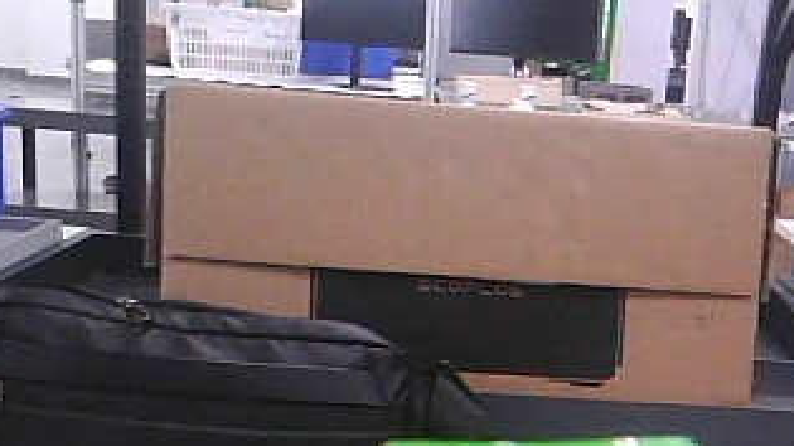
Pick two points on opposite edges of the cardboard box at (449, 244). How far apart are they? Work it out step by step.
Real size ≈ 44.7 cm
Endpoints: (164, 221), (760, 270)
Apparent size = √((760 - 164)² + (270 - 221)²) = 598 px
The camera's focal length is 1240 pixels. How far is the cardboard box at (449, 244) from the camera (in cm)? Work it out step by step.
Depth = focal length × real size / apparent size = 1240 × 44.7 / 598 = 92.7 cm
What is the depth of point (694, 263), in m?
0.941
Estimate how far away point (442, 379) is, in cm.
82.4
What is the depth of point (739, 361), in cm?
96.5
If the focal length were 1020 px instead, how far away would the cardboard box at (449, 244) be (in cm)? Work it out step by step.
Depth = focal length × real size / apparent size = 1020 × 44.7 / 598 = 76.2 cm
